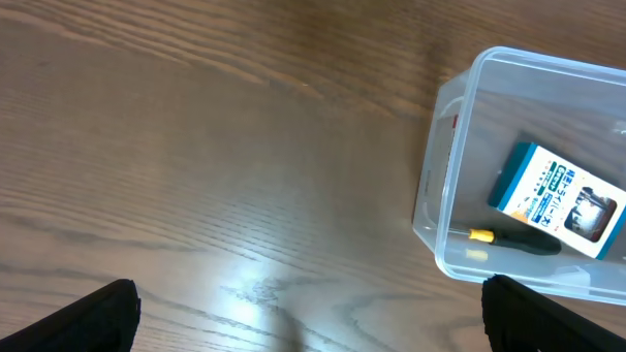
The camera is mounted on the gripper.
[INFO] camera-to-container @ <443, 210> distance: 0.27 metres.
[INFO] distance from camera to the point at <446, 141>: 0.29 metres.
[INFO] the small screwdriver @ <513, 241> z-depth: 0.36 metres.
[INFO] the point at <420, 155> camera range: 0.35 metres.
